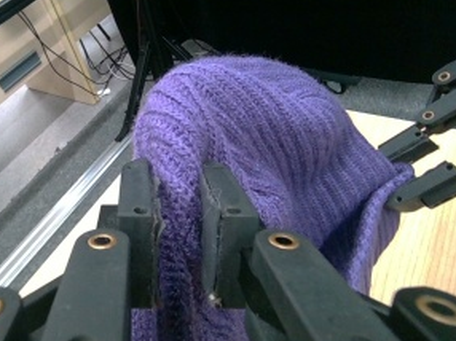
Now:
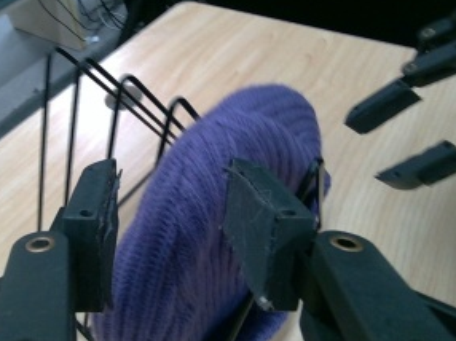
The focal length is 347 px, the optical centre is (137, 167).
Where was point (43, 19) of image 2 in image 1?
[57, 80]
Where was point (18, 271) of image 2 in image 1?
on the gripper
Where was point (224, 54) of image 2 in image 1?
hidden
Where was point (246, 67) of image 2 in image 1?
hidden
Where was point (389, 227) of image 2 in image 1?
hidden
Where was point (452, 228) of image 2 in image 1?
out of view
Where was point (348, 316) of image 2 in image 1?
on the gripper
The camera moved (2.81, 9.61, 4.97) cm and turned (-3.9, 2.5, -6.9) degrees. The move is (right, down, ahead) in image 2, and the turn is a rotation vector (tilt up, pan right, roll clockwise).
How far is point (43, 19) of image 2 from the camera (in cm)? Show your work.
In image 1: (57, 80)
Lens distortion: small
With the camera's turn undone = (57, 80) rotated by (3.9, -2.5, 6.9) degrees = (52, 43)
Parallax in y = 43 - 19 = 24 px
Pixels from centre = 43 - 167 = -124 px
Depth = (focal length * move down - pixels from centre * move ahead) / parallax = (347 * 9.61 - (-124) * 4.97) / 24 = (3334.67 - (-616.28)) / 24 = 3950.95 / 24 = 164.6 cm
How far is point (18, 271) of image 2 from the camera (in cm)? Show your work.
In image 1: it moves with the camera, so can't triangulate
Depth ≈ 6.1 cm
